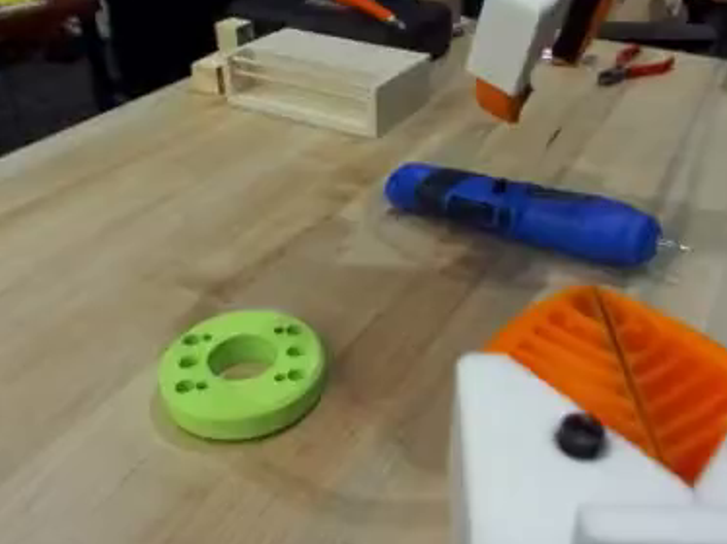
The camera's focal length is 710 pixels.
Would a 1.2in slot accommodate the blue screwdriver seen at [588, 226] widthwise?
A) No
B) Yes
A
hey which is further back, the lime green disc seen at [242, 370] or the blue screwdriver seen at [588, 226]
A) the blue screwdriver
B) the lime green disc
A
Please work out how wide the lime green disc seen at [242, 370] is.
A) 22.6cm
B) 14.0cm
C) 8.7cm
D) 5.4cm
C
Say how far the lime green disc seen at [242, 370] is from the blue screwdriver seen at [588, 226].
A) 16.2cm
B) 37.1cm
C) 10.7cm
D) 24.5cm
D
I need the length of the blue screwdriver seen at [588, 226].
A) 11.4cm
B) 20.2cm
B
